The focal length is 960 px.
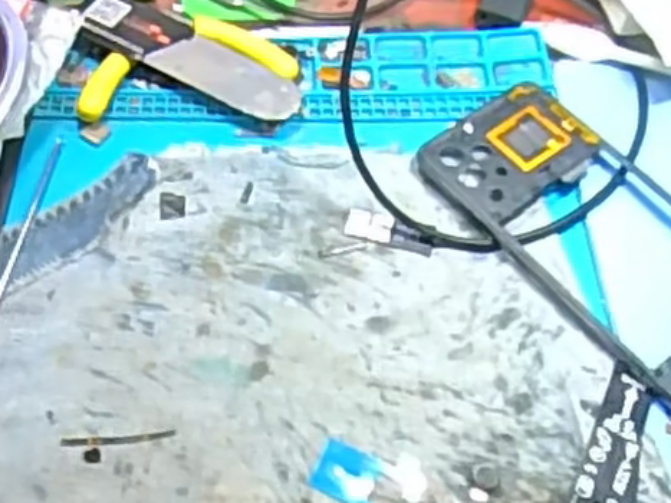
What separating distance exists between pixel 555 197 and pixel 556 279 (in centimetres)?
4.4

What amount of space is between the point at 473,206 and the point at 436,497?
12.7 centimetres

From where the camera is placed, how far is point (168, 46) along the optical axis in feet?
1.459

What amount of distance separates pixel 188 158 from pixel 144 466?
14.3 cm

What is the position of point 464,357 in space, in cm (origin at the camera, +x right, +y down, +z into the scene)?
(5.1, 4.2, 38.9)

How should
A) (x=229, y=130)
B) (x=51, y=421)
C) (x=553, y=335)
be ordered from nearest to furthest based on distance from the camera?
(x=51, y=421), (x=553, y=335), (x=229, y=130)

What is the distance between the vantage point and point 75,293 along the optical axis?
0.386 metres

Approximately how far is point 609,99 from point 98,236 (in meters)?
0.248

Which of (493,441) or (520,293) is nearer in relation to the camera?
(493,441)

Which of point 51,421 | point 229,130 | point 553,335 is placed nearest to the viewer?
point 51,421

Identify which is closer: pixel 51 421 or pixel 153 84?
pixel 51 421

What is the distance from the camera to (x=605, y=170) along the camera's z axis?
0.437m

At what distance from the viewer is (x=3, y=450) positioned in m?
0.344

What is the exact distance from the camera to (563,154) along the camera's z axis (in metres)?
0.431

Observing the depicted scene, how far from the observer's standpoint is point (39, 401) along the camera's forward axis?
1.172 ft

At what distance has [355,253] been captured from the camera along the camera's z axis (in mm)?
411

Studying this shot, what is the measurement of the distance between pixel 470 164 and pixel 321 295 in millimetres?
92

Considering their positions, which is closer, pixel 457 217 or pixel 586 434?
pixel 586 434

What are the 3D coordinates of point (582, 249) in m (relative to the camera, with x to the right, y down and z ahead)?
(0.104, -0.001, 0.419)

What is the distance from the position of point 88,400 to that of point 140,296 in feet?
0.161

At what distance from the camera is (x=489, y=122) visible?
438 mm

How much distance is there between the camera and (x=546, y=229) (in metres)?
0.422

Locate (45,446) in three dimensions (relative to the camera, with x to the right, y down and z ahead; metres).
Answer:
(-0.107, 0.072, 0.347)
